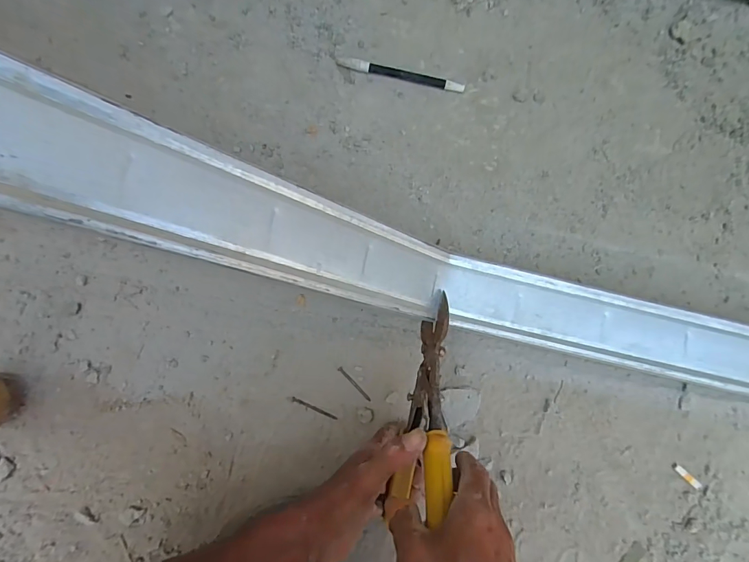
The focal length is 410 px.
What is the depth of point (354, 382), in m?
0.444
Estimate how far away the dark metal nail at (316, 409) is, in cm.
43.6
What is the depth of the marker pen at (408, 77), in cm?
45.6
